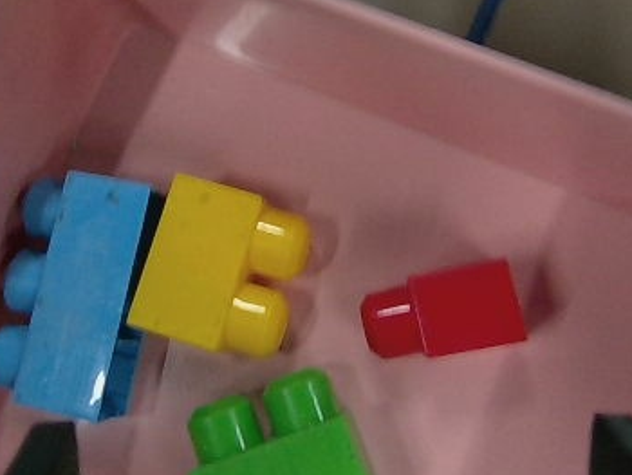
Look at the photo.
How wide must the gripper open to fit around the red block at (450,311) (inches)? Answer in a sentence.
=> For the red block at (450,311), the width is 1.3 inches.
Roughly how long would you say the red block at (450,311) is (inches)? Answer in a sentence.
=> The overall length of the red block at (450,311) works out to 2.5 inches.
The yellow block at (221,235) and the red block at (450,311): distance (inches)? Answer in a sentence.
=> The real-world distance between the yellow block at (221,235) and the red block at (450,311) is approximately 3.8 inches.
